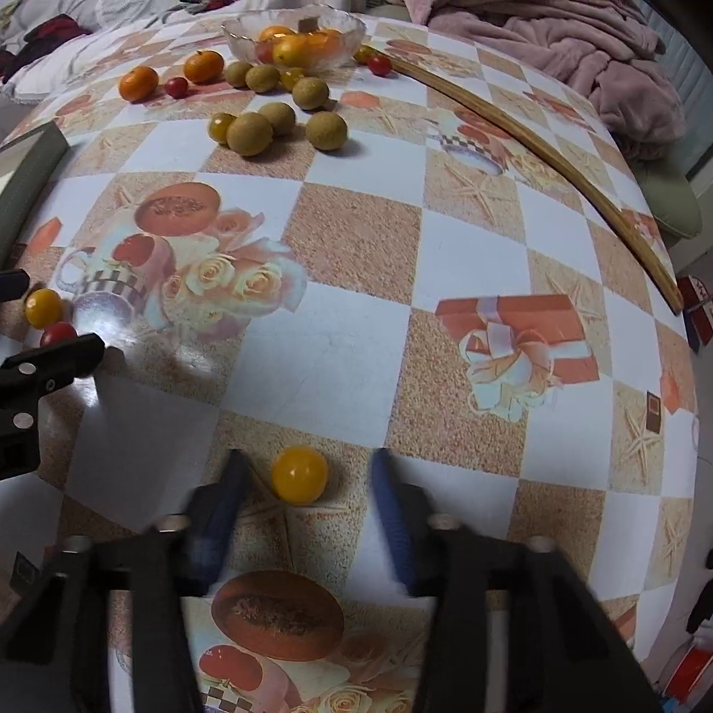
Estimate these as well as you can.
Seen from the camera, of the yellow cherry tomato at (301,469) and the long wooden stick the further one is the long wooden stick.
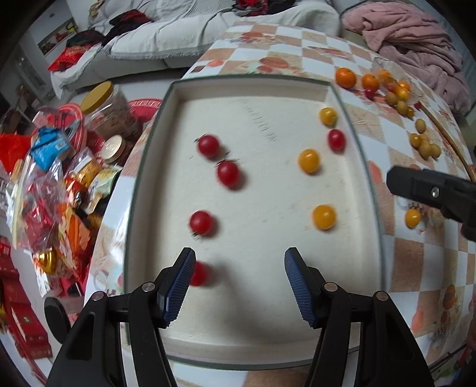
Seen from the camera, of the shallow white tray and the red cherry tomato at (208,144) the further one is the red cherry tomato.
